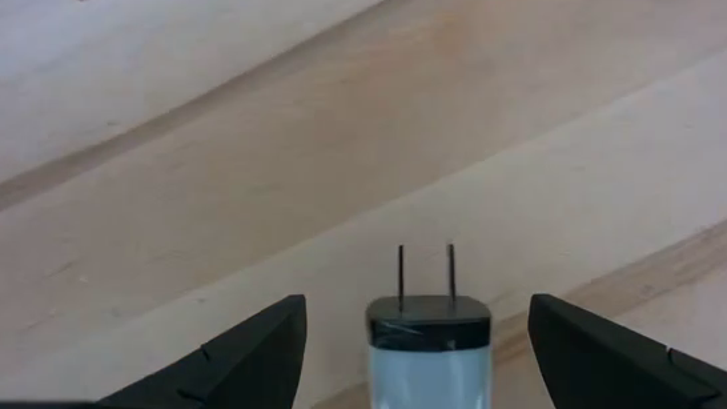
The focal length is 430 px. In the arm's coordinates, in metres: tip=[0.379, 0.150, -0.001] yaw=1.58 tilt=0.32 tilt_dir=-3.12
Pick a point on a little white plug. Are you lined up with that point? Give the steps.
Little white plug: pixel (428, 377)
Going straight down, the gripper lands at: (421, 309)
Error right in the image ≈ -0.001 m
Error up in the image ≈ -0.010 m
Image right, in the arm's axes = (cos(yaw), sin(yaw)) = (cos(1.58), sin(1.58)) = (-0.009, 1.000)
Image up, in the arm's axes = (-sin(yaw), cos(yaw)) = (-1.000, -0.009)
Move = error right × image right + error up × image up = -0.001 × (-0.009, 1.000) + (-0.010) × (-1.000, -0.009) = (0.010, -0.001) m
Target = tip + move = (0.379, 0.150) + (0.010, -0.001) = (0.389, 0.149) m
Distance to move = √(0.010² + (-0.001)²) = 0.010 m
Lined up (within 0.02 m)? 0.010 < 0.02, so yes
